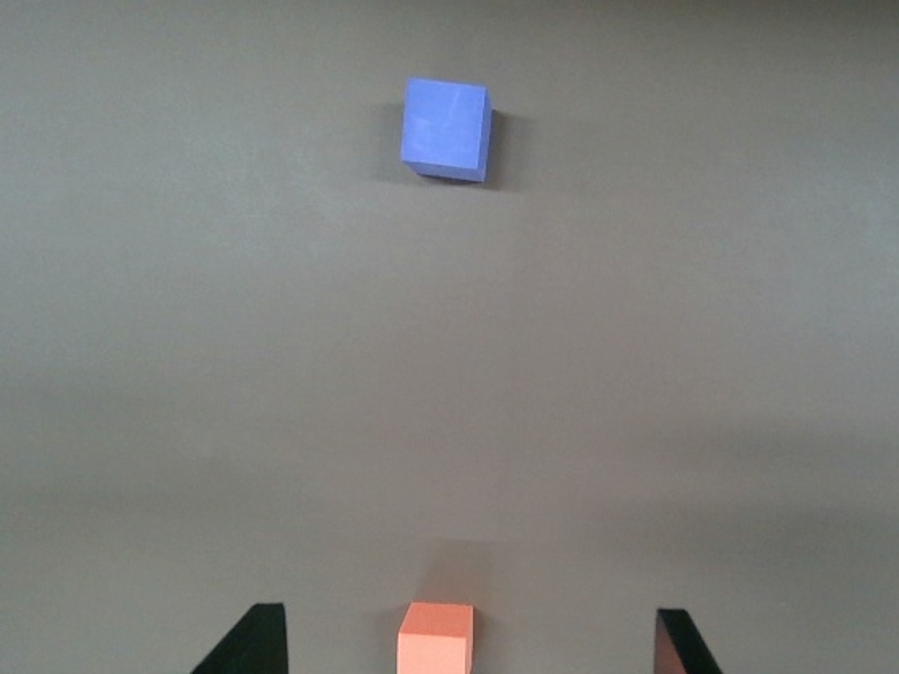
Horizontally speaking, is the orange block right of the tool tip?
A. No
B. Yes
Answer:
A
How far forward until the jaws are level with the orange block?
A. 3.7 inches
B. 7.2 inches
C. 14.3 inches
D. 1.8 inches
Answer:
C
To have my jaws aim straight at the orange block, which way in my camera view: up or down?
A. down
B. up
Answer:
A
